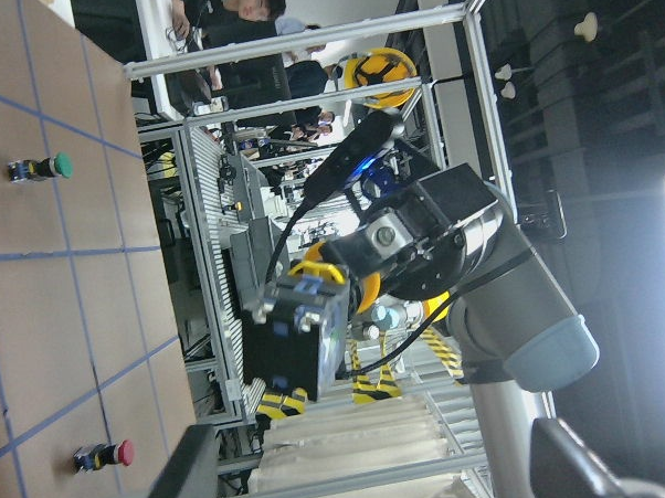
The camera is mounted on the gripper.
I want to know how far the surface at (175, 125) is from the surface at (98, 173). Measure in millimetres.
859
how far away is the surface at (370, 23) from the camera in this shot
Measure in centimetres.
129.2
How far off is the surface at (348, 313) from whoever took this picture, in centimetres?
30.2
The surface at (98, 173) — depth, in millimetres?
1045
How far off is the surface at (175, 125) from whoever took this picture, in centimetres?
184.7
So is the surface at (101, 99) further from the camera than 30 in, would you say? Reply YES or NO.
YES
